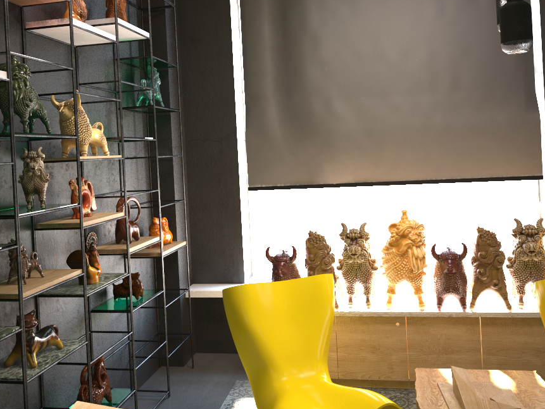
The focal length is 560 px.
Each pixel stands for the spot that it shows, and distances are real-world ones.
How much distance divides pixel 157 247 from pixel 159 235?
111 millimetres

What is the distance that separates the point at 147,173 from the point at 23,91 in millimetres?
1854

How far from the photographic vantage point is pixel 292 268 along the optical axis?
3.80m

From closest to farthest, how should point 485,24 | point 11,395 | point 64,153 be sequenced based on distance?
point 11,395, point 64,153, point 485,24

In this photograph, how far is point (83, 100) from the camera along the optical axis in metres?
3.31

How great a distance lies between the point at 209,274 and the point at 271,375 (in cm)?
166

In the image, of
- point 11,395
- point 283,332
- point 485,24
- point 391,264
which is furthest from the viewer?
point 485,24

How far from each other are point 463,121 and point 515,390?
1916mm

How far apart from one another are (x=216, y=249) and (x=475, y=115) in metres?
2.24

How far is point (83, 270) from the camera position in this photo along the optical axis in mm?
2781

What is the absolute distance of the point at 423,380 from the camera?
10.4 ft

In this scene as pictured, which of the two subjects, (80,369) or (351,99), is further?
(351,99)

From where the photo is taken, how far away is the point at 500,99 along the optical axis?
159 inches

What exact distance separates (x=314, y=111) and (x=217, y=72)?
2.80 ft

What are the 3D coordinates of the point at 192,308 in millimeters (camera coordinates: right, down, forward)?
(-646, 831, 4615)

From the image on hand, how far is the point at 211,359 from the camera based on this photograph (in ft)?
14.8

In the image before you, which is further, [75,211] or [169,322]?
[169,322]

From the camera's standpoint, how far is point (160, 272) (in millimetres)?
4351

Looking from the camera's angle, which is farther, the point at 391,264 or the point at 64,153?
the point at 391,264

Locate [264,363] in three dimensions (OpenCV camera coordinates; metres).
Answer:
(-0.04, 0.83, 3.05)

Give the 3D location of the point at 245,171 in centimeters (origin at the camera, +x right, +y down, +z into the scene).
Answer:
(-22, -28, 469)

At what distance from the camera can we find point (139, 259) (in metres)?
4.06

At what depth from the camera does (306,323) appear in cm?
317
